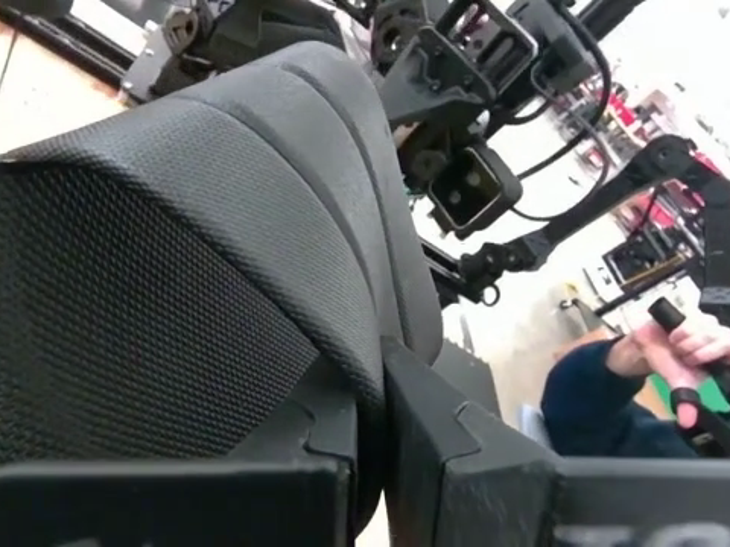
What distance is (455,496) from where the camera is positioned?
56 millimetres

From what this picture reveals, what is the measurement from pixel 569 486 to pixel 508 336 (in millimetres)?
3209

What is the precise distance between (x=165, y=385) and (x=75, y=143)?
0.050 m

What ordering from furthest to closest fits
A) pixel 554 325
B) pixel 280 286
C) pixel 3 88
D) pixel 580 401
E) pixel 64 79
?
1. pixel 554 325
2. pixel 580 401
3. pixel 64 79
4. pixel 3 88
5. pixel 280 286

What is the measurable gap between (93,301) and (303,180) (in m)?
0.047

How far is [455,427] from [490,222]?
313mm

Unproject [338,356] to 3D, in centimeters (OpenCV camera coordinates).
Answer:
(-0.5, 1.4, 8.2)

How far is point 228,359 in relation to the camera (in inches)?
4.14

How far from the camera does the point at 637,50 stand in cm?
418.0

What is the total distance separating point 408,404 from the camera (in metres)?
0.074

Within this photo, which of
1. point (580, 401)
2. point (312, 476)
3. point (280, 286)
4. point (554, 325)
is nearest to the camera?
point (312, 476)

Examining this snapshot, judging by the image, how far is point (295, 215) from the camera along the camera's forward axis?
9.1 cm

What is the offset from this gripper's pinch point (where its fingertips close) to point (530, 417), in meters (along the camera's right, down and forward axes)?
(0.315, 0.258, 0.864)

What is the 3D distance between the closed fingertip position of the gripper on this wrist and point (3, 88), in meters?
0.588

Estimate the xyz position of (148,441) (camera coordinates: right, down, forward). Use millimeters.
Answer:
(-44, 34, 97)

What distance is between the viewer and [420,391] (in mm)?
79

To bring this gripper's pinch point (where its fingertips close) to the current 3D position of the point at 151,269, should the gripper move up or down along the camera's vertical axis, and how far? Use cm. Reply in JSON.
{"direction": "up", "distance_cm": 2.1}

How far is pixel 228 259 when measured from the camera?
75mm

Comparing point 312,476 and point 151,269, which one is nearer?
point 312,476

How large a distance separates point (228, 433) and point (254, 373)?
1.4cm

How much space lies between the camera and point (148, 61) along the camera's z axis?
0.653 metres

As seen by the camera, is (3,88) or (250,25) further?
(250,25)

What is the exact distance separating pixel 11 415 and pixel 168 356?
29mm

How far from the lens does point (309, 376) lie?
0.084 m

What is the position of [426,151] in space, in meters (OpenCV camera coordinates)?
(0.039, -0.078, 0.320)

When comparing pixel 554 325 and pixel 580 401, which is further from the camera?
pixel 554 325

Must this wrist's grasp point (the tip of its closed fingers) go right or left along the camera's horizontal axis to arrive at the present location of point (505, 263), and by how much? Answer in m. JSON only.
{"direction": "right", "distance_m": 0.242}
